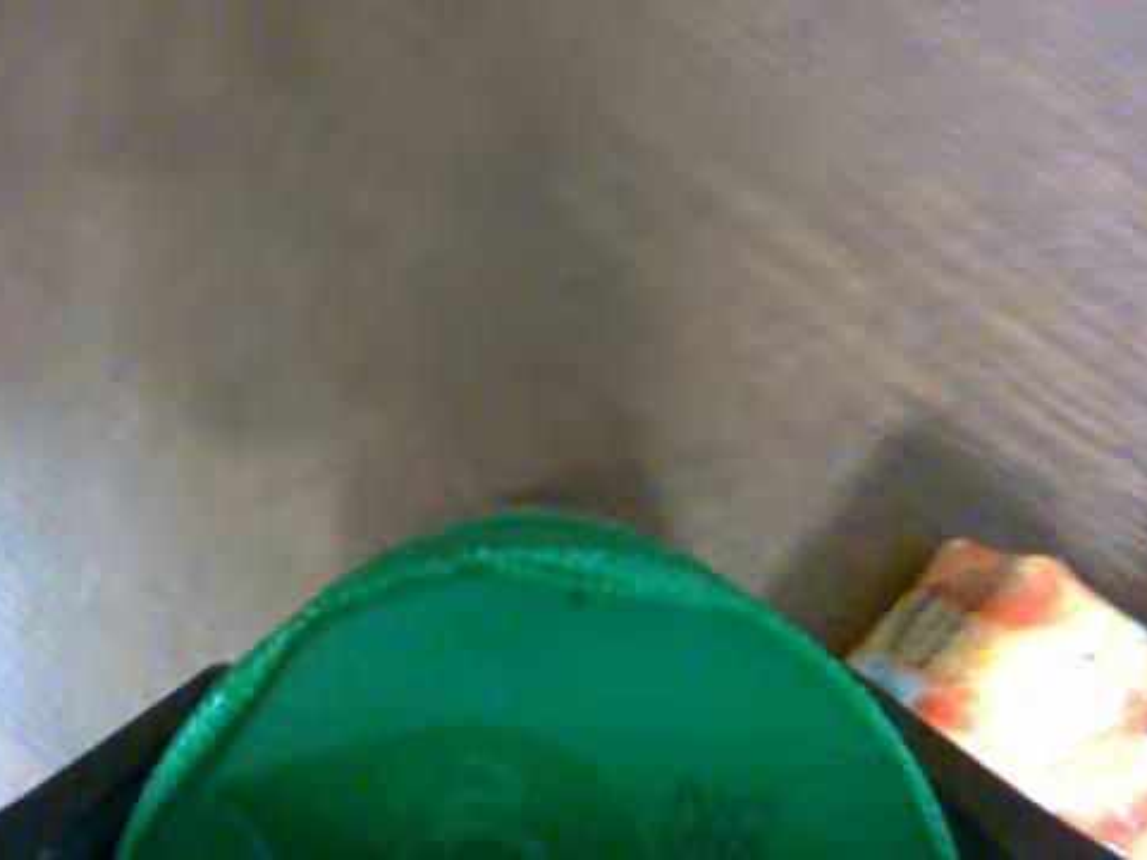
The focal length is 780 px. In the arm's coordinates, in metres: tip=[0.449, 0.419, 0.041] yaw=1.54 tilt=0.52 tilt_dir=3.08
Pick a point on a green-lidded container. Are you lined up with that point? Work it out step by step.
Green-lidded container: at (534, 703)
Where the gripper would land: (512, 711)
Offset right in the image ≈ 0.001 m
Offset up in the image ≈ 0.010 m
Image right, in the arm's axes = (cos(yaw), sin(yaw)) = (cos(1.54), sin(1.54)) = (0.031, 1.000)
Image up, in the arm's axes = (-sin(yaw), cos(yaw)) = (-1.000, 0.031)
Move = offset right * image right + offset up * image up = 0.001 * (0.031, 1.000) + 0.010 * (-1.000, 0.031) = (-0.010, 0.001) m
Goal = tip + move = (0.449, 0.419) + (-0.010, 0.001) = (0.439, 0.420) m
Length of the move = sqrt((-0.010)^2 + 0.001^2) = 0.010 m
Lined up (within 0.02 m)? 0.010 < 0.02, so yes
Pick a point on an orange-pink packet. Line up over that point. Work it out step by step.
Orange-pink packet: at (1050, 682)
Where the gripper would land: (512, 711)
Offset right in the image ≈ 0.079 m
Offset up in the image ≈ -0.001 m
Image right, in the arm's axes = (cos(yaw), sin(yaw)) = (cos(1.54), sin(1.54)) = (0.031, 1.000)
Image up, in the arm's axes = (-sin(yaw), cos(yaw)) = (-1.000, 0.031)
Move = offset right * image right + offset up * image up = 0.079 * (0.031, 1.000) + (-0.001) * (-1.000, 0.031) = (0.003, 0.079) m
Goal = tip + move = (0.449, 0.419) + (0.003, 0.079) = (0.452, 0.498) m
Length of the move = sqrt(0.003^2 + 0.079^2) = 0.079 m
Lined up to begin with (within 0.02 m)? 0.079 >= 0.02, so no
